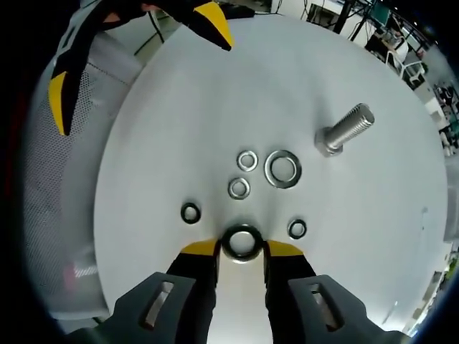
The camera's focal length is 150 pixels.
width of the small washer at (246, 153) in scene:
0.02m.
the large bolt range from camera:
0.11m.
